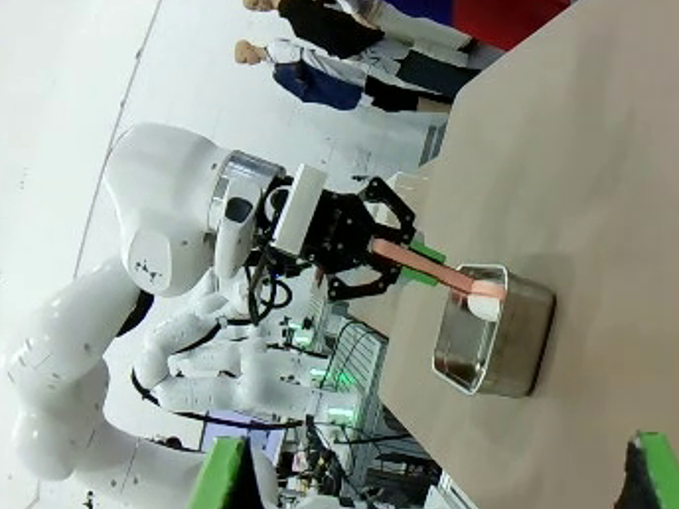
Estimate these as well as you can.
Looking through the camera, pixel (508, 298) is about 62.5 cm away.
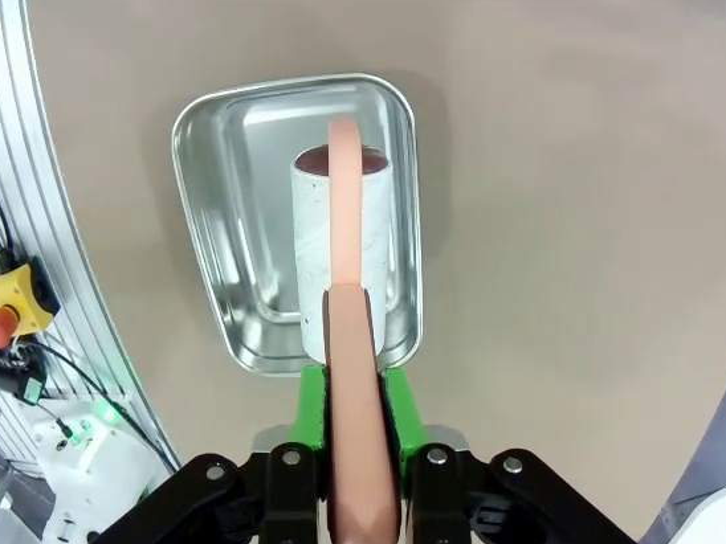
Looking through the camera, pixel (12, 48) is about 37.0 cm away.
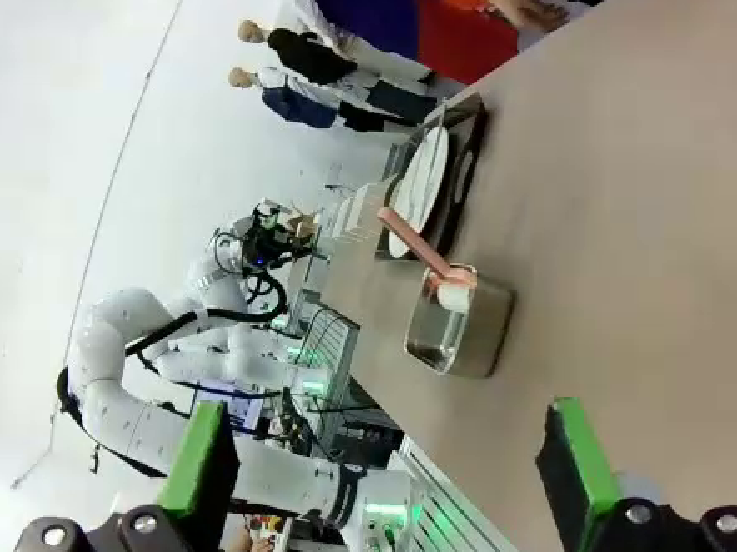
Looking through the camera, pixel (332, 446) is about 217.9 cm away.
